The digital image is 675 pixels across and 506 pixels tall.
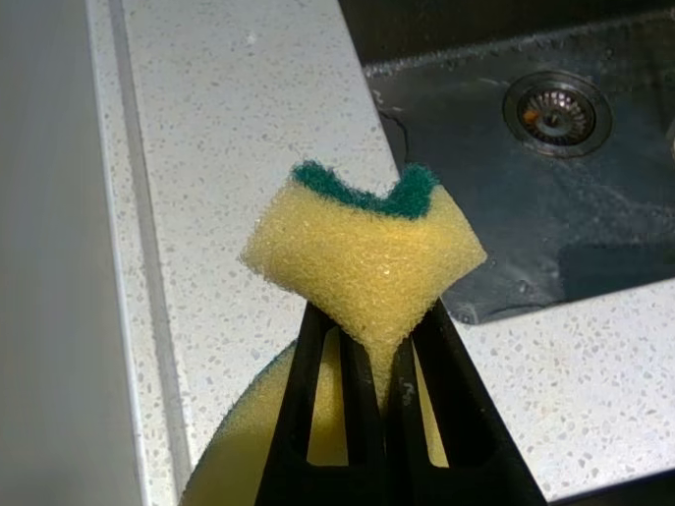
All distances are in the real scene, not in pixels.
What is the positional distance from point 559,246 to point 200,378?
42.0cm

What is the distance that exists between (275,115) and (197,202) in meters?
0.080

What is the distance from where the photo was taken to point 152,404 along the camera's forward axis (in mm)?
290

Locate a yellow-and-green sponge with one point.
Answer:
(366, 249)

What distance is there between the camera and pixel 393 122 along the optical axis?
27.64 inches

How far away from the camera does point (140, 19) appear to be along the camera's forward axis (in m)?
0.456

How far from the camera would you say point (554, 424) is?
32.5cm

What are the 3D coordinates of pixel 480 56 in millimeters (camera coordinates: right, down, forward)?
(163, -221, 739)

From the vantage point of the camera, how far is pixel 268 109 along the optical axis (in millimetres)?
418

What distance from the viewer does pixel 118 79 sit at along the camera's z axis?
42.0 centimetres

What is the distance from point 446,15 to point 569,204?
0.243 metres

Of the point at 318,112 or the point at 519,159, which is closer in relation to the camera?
the point at 318,112

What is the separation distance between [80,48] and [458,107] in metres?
0.407

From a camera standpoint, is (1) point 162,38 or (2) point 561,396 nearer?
(2) point 561,396

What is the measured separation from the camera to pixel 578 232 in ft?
2.088

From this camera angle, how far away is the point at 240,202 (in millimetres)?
385

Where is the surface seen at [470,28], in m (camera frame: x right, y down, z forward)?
(0.148, -0.247, 0.727)
